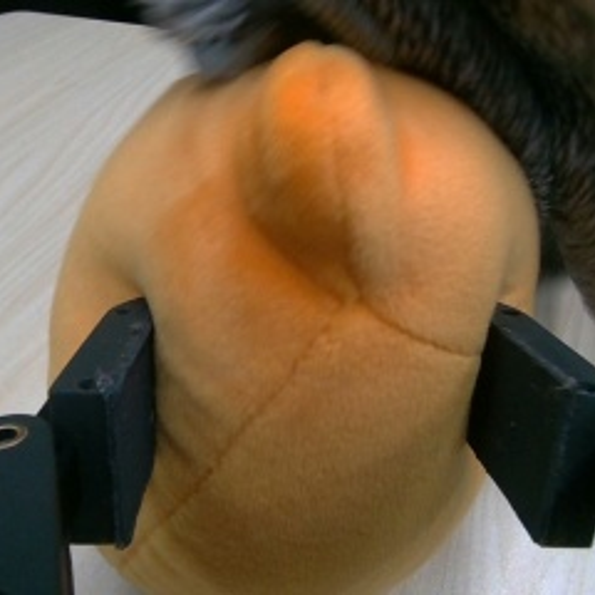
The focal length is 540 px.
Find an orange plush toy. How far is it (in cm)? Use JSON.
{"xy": [316, 231], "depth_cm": 7.3}
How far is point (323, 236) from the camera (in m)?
0.073
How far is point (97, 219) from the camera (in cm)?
9.6
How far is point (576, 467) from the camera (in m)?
0.071
